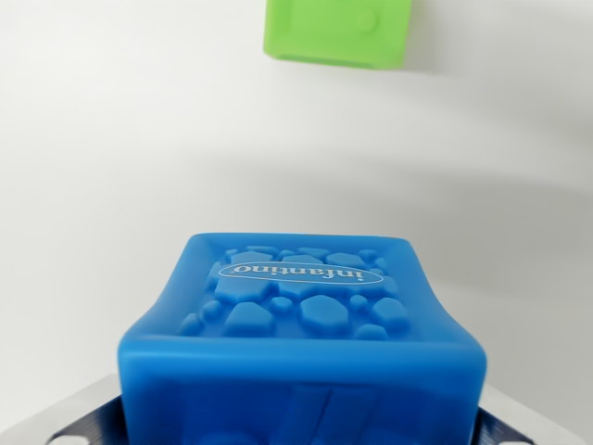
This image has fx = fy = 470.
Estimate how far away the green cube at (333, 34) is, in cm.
18.0
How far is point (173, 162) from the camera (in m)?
0.244
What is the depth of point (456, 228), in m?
0.253
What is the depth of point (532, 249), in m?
0.256
